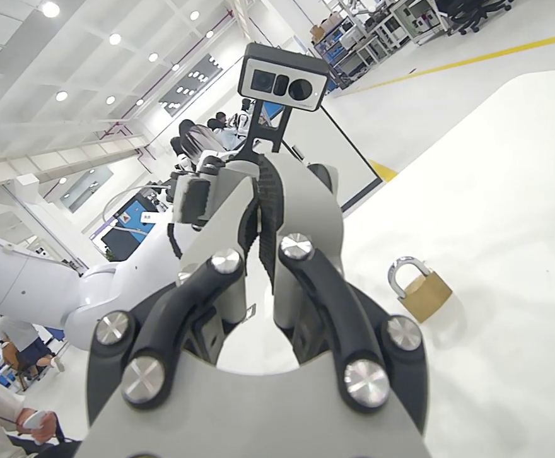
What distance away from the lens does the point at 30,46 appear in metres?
2.892

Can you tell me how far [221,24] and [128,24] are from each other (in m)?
2.193

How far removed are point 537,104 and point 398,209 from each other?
0.234 m

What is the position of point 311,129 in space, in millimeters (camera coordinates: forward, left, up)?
(2129, -259, 719)

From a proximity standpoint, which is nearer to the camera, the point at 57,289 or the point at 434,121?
the point at 57,289

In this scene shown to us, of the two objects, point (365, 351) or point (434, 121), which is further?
point (434, 121)

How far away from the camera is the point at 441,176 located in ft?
1.531

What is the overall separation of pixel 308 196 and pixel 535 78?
570 mm

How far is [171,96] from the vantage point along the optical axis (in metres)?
5.535

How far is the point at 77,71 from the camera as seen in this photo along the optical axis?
3.877 metres

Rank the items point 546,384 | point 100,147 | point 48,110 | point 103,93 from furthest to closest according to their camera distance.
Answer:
1. point 100,147
2. point 103,93
3. point 48,110
4. point 546,384

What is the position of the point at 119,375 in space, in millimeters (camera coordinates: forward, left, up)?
(65, 33, -31)

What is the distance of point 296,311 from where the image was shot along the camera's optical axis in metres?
0.092

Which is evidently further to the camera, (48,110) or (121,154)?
(121,154)

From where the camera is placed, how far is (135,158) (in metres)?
5.436

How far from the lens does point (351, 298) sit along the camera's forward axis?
0.080 m

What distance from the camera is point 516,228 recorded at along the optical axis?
31.2 cm

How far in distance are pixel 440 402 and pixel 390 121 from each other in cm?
334.6

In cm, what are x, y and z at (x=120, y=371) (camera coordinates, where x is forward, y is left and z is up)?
(6.6, 3.4, -3.1)

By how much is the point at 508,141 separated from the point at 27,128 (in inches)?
224.36

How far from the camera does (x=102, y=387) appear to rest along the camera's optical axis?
64mm

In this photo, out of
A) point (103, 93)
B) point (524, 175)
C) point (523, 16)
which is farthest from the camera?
point (103, 93)

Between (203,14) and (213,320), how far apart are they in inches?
264.60
